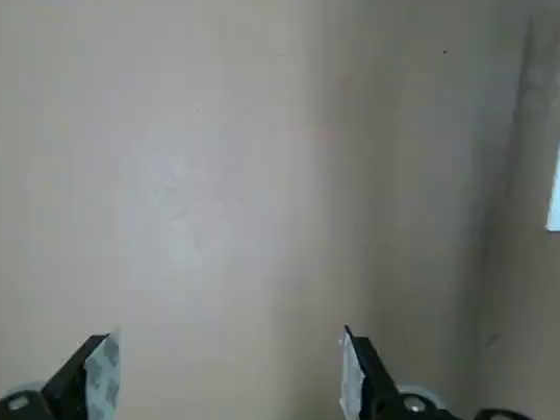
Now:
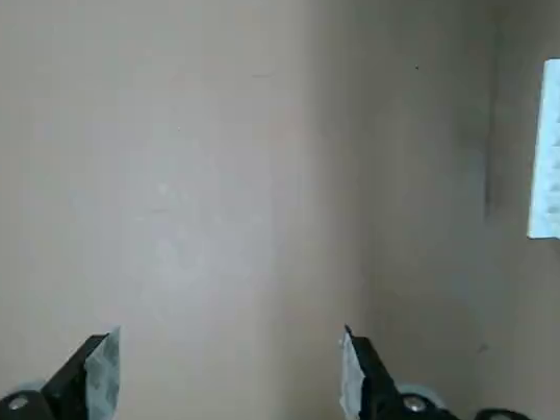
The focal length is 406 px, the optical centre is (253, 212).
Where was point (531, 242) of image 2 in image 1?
[547, 236]
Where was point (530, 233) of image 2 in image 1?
[548, 226]
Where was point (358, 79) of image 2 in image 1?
[381, 62]
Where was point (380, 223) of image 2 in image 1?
[396, 211]
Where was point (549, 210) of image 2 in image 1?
out of view
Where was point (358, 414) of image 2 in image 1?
on the gripper
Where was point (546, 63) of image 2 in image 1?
out of view
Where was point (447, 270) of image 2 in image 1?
[460, 261]
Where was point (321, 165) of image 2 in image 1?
[338, 149]
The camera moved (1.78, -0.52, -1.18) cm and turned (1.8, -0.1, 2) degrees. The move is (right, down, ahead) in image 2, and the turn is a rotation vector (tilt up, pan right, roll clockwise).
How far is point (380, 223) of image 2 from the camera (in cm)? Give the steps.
In image 1: (396, 211)
Lens distortion: small
With the camera's turn undone = (396, 211) rotated by (-1.8, 0.1, -2) degrees = (397, 219)
Shift in x = 397 - 380 = 17 px
Pixels from centre = 397 - 253 = 144 px
Depth = (focal length * move right - pixels from centre * move ahead) / shift = (406 * 1.78 - 144 * (-1.18)) / 17 = (722.68 - (-169.92)) / 17 = 892.6 / 17 = 52.5 cm
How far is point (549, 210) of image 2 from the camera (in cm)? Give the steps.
In image 1: out of view, so can't triangulate
Depth: about 50.9 cm
